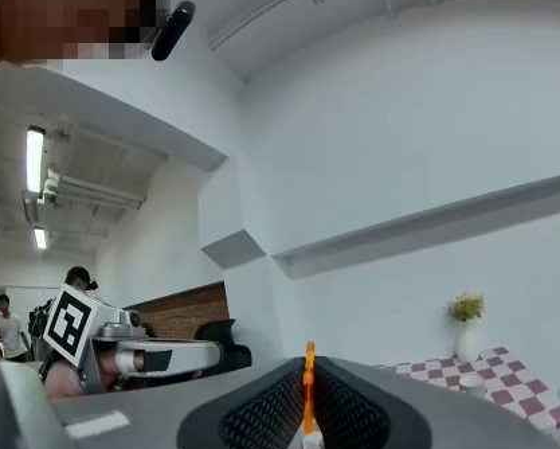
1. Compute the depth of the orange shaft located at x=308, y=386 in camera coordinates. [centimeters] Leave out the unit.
9
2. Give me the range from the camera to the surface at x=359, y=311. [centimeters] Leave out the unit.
96
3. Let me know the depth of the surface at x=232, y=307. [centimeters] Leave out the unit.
124
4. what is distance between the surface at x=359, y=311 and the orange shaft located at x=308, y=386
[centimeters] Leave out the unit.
103
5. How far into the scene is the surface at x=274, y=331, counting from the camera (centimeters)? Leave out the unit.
102
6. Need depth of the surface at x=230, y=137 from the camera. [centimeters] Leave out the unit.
138
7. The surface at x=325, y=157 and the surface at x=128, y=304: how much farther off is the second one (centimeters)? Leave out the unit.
145
